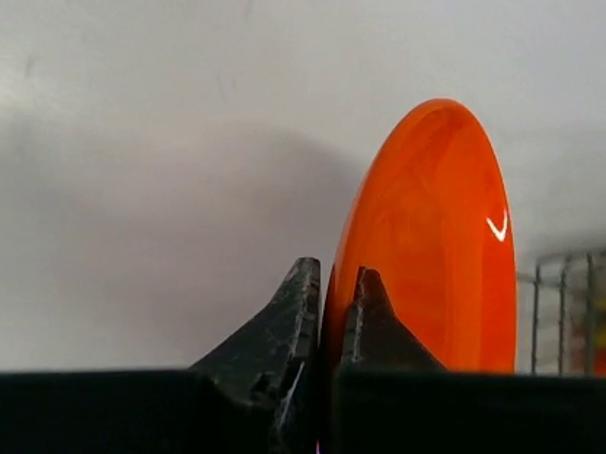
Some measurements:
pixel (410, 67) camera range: 0.362 meters
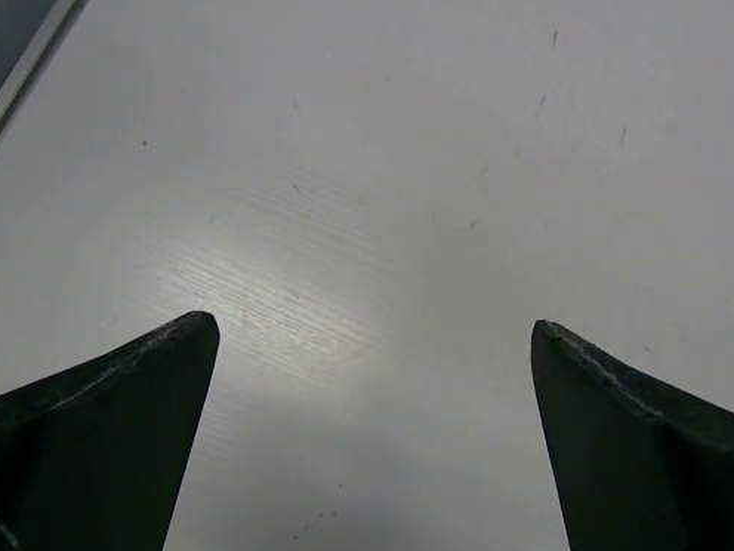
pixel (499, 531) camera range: 0.344 meters
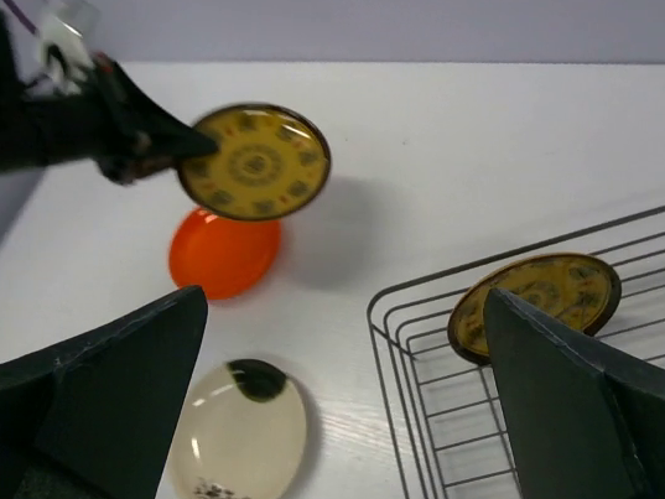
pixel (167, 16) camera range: 0.769 meters
